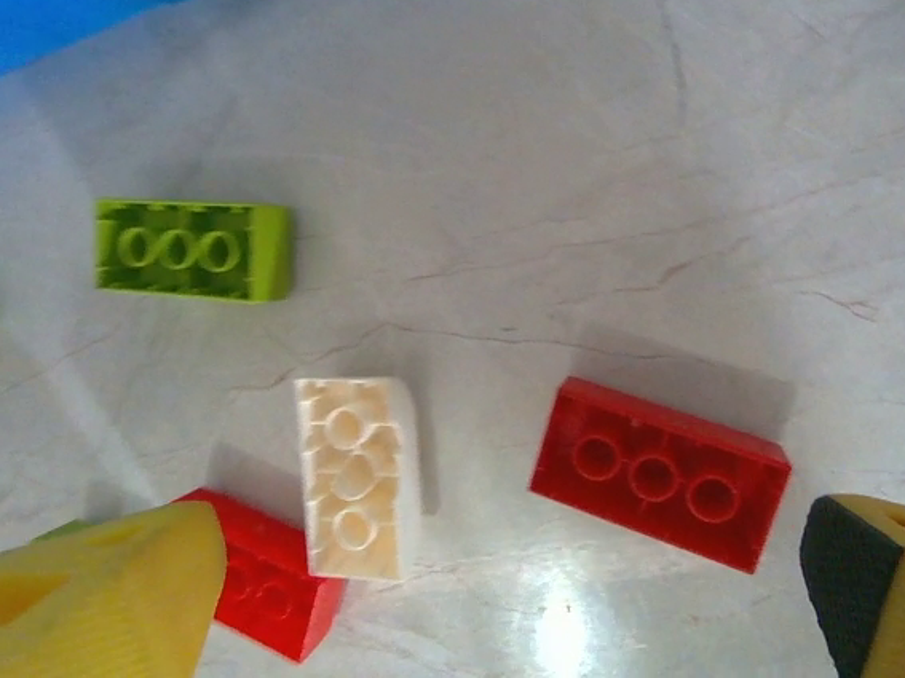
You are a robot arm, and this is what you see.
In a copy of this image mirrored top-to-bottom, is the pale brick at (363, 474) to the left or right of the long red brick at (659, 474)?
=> left
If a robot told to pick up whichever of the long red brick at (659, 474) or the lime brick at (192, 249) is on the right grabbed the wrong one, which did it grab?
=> the lime brick
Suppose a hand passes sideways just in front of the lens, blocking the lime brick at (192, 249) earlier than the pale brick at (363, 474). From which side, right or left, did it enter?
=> left
